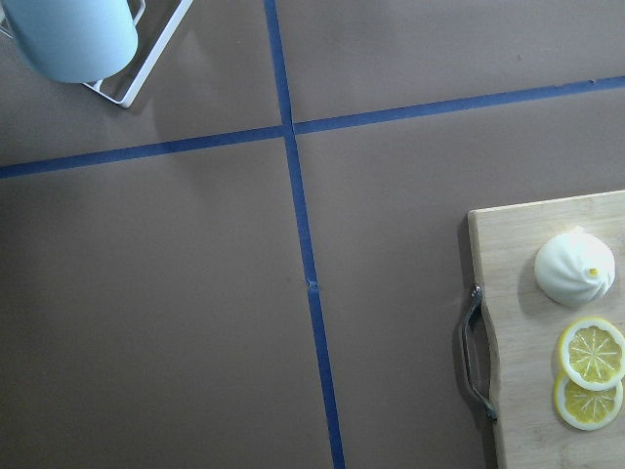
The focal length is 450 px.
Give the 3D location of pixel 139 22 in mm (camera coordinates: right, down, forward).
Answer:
(-145, -179, 378)

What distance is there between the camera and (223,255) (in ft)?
1.253

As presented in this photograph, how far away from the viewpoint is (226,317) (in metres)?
0.382

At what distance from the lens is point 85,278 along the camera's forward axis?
37.9 cm

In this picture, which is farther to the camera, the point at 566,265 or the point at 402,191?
the point at 402,191

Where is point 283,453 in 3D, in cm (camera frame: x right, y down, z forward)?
(-2.5, 18.3, 38.4)

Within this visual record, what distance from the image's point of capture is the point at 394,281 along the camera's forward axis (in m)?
0.385

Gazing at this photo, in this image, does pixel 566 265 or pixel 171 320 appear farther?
pixel 171 320

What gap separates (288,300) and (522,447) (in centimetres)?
22.8

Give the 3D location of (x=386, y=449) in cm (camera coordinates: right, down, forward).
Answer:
(6.2, 18.1, 38.6)

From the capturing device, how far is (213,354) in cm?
38.2

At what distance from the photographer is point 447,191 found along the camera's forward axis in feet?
1.266

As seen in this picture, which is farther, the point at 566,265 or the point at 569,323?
the point at 569,323

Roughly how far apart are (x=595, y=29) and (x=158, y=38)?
1.219ft

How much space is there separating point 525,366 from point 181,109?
0.356 metres

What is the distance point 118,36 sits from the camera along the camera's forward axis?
0.922ft

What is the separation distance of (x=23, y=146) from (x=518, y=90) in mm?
418

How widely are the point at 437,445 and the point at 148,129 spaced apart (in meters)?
0.361

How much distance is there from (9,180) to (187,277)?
0.168m

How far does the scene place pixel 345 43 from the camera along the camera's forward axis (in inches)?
15.08

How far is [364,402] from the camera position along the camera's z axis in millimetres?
385
